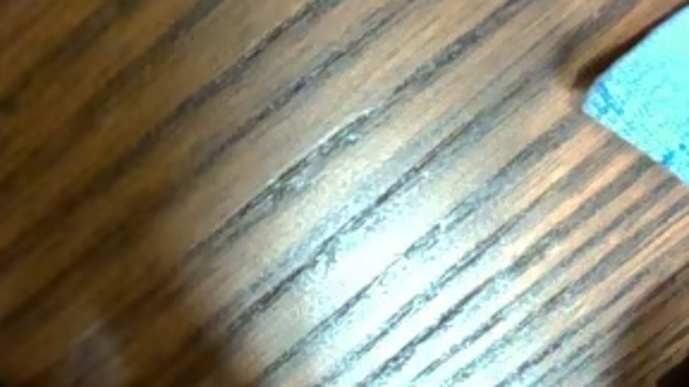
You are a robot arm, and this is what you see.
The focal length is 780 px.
Find the depth of the spot at (355, 271). In inches, please.
I'd say 3.2 inches.
Range to the spot at (218, 180), in inches?
2.9 inches, roughly.
Tell me if the spot at (381, 173) is nearer to the camera than 1.3 inches.
nope
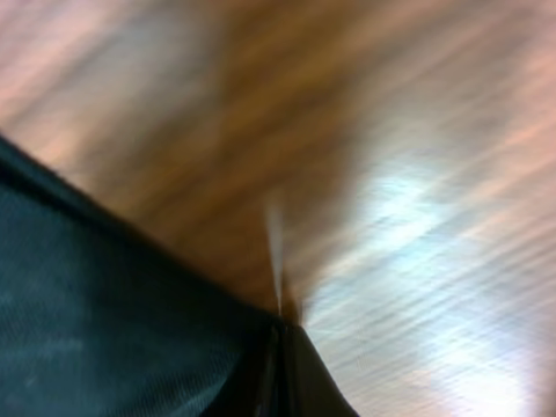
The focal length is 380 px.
Find the depth of the spot at (254, 248). In inches, please.
I'd say 3.3 inches.
Range to the spot at (160, 387), in inches?
3.9 inches, roughly.
Tell me if the spot at (60, 60) is nearer to the camera than 4.4 inches.
yep
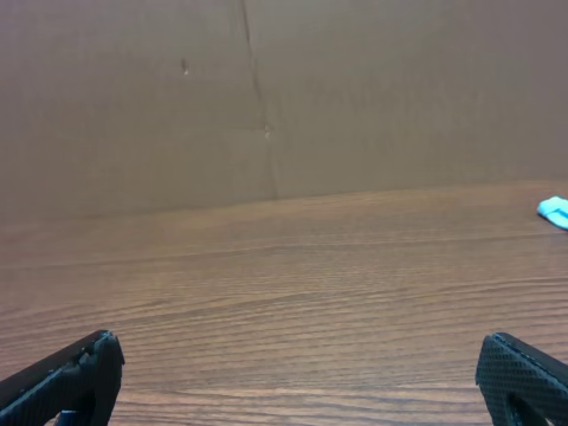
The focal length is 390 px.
Find the depth of the spot at (379, 270). In inches, please.
I'd say 16.9 inches.
Range to the spot at (96, 49), in inches?
22.2 inches, roughly.
Tell me if the spot at (126, 323) is nearer to the camera than 7 inches.
nope
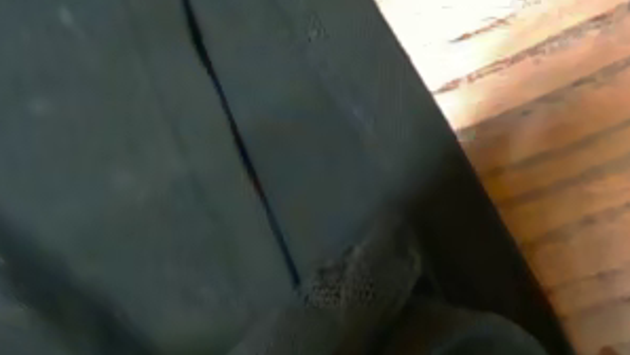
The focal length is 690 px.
Find the depth of the spot at (375, 161). In inches, please.
I'd say 6.4 inches.
Range to the spot at (11, 34), in inches?
7.2 inches, roughly.
Tell me if the spot at (96, 231) is nearer to the camera than 3 inches.
nope
